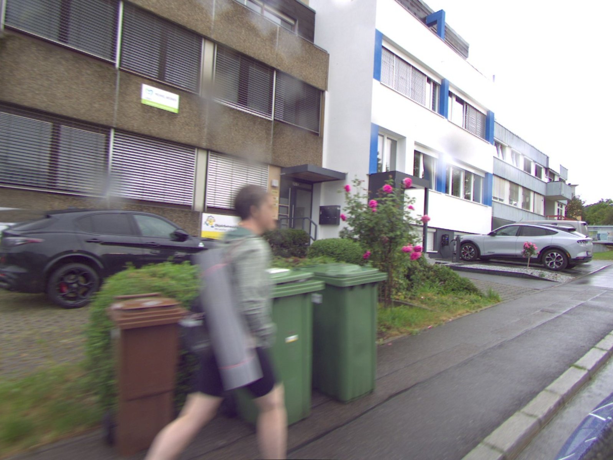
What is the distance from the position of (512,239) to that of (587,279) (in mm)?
3369

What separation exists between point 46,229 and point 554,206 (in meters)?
47.3

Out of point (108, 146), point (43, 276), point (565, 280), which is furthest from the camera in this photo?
point (565, 280)

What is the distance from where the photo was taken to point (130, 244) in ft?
22.3

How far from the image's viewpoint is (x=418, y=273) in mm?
8079

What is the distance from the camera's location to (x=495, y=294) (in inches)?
303

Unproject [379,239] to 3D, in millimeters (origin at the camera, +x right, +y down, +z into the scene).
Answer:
(1113, 132, 5801)

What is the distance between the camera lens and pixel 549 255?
1348cm

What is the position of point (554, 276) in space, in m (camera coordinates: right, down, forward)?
(7.24, 1.32, 11.32)

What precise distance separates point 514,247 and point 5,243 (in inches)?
593

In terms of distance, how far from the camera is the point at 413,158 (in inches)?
586

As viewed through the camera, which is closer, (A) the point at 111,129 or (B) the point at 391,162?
(A) the point at 111,129

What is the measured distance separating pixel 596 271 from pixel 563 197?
33.1 meters

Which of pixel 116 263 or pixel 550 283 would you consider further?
pixel 550 283

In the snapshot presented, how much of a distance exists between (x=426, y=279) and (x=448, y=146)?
1051cm

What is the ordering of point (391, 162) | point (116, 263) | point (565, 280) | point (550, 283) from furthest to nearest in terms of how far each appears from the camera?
point (391, 162)
point (565, 280)
point (550, 283)
point (116, 263)

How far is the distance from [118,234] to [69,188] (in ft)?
10.8

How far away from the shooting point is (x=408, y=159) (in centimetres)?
1469

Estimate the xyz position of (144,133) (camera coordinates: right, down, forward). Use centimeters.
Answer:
(-426, -245, 987)

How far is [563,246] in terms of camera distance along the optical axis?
13245mm

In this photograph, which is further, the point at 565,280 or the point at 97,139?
the point at 565,280

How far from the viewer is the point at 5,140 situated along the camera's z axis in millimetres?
8052

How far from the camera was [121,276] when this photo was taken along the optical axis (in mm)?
6739
